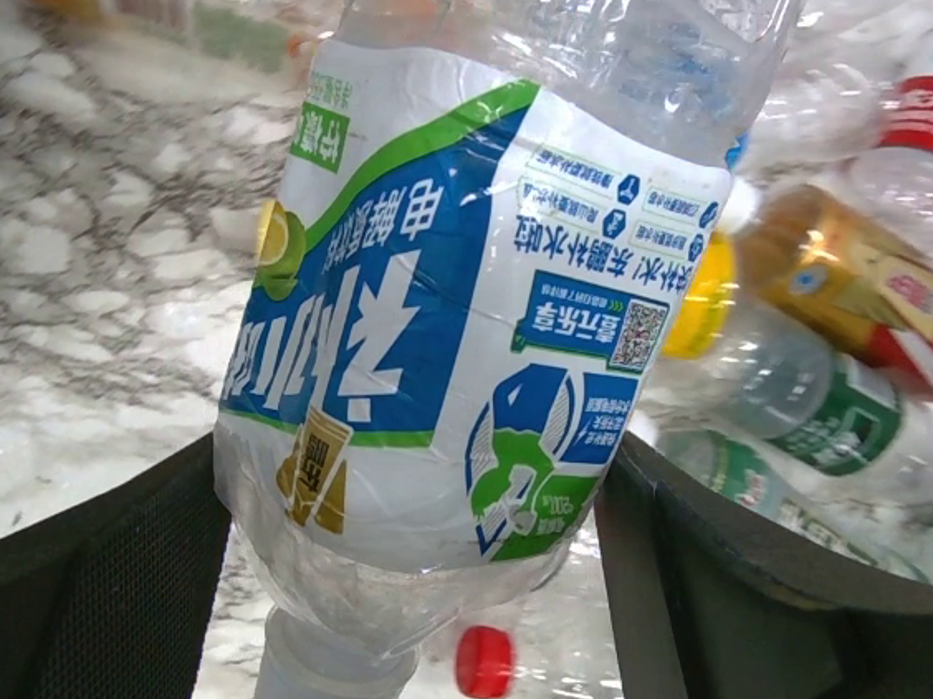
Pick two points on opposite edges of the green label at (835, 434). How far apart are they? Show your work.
Actual span ≈ 5.8 cm
Edges: (809, 465), (884, 379)
Span in pixels = sqrt((884 - 809)^2 + (465 - 379)^2) = 114 px
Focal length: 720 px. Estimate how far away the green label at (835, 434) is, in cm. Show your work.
Depth = focal length * actual span / span in pixels = 720 * 5.8 / 114 = 36.6 cm
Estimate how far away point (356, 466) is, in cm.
10.0
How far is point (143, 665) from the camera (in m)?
0.10
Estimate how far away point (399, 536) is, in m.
0.10
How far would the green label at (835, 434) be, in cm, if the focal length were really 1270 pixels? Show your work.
Depth = focal length * actual span / span in pixels = 1270 * 5.8 / 114 = 64.6 cm
